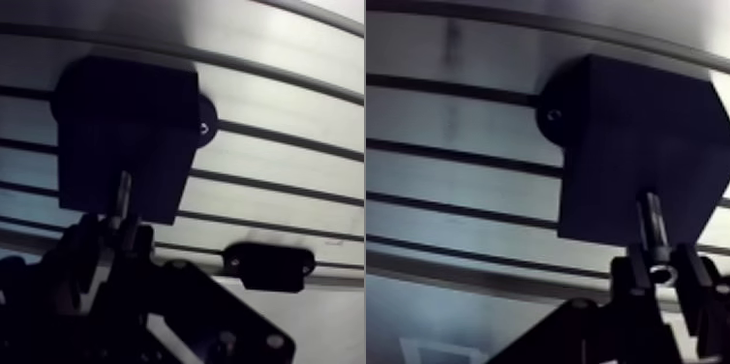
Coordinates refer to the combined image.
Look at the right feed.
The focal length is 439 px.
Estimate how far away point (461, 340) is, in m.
0.421
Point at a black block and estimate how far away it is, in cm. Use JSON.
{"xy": [640, 143], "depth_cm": 18.7}
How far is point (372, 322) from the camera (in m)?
0.405
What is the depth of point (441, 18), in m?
0.210
